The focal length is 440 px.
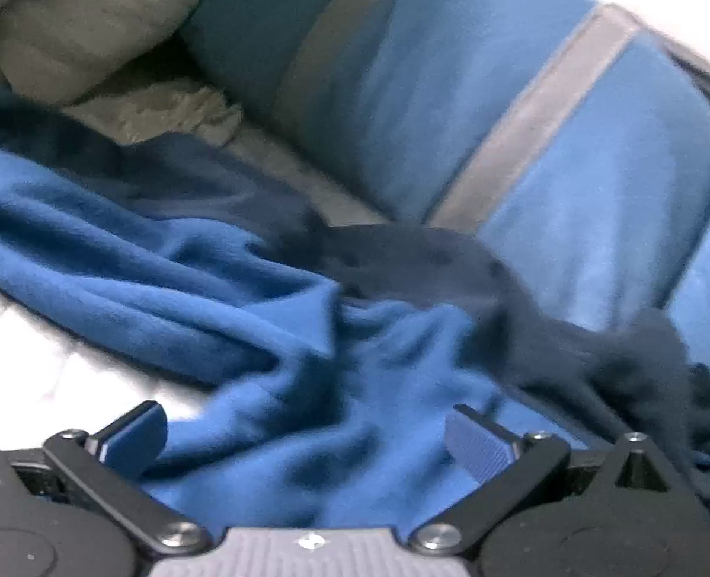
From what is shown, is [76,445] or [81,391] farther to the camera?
[81,391]

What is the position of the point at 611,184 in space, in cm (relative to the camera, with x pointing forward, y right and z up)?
(31.0, 21.0, 8.5)

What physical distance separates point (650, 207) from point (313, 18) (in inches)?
13.73

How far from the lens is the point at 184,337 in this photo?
0.180 meters

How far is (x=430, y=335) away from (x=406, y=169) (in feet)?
0.645

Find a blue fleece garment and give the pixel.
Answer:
(86, 232)

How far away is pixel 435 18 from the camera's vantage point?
0.341 meters

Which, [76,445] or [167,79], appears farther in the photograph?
[167,79]

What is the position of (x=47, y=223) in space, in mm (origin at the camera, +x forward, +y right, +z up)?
(187, -157, 35)

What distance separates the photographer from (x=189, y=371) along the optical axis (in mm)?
185

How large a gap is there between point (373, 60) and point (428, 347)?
275 millimetres

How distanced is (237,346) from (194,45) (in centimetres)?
40.3

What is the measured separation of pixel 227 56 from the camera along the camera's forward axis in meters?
0.412

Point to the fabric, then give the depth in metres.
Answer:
(666, 369), 0.230 metres

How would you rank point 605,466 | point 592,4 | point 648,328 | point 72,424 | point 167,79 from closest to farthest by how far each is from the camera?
point 605,466, point 72,424, point 648,328, point 592,4, point 167,79

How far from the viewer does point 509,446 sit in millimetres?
93

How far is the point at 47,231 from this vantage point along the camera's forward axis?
187 millimetres

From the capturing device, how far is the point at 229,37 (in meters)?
0.404

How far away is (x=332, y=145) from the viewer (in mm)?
411
